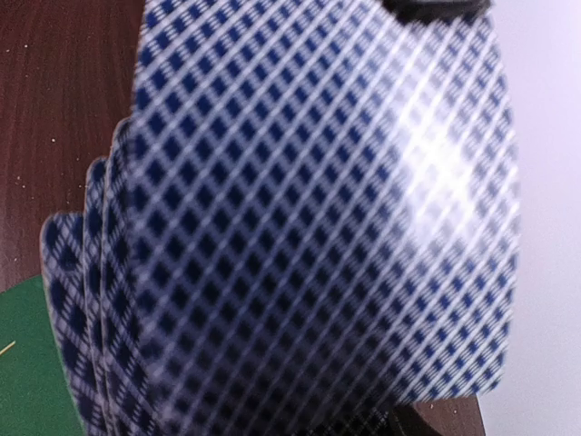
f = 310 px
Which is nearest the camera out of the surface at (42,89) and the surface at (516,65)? surface at (42,89)
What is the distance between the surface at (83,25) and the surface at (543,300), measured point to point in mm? 782
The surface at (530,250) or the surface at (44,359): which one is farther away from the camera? surface at (530,250)
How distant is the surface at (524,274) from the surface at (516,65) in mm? 349
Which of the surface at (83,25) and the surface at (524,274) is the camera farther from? surface at (524,274)
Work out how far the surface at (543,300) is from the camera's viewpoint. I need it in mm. 385
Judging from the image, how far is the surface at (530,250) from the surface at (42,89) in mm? 689
